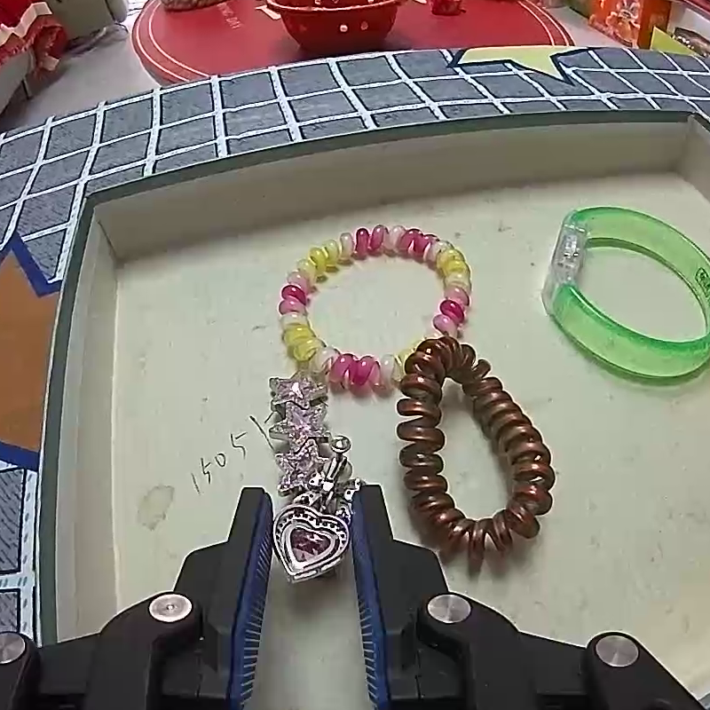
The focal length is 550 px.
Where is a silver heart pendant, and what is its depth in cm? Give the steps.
Location: (310, 542)
Endpoints: (293, 503), (326, 571)
Size in pixels = sqrt((326 - 293)^2 + (571 - 503)^2) = 76 px
True size: about 1.9 cm
Depth = focal length * true size / size in pixels = 550 * 1.9 / 76 = 13.8 cm
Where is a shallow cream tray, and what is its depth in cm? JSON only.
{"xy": [660, 542], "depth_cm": 12.5}
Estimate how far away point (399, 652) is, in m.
0.070
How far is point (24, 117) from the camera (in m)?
1.630
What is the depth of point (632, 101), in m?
0.278
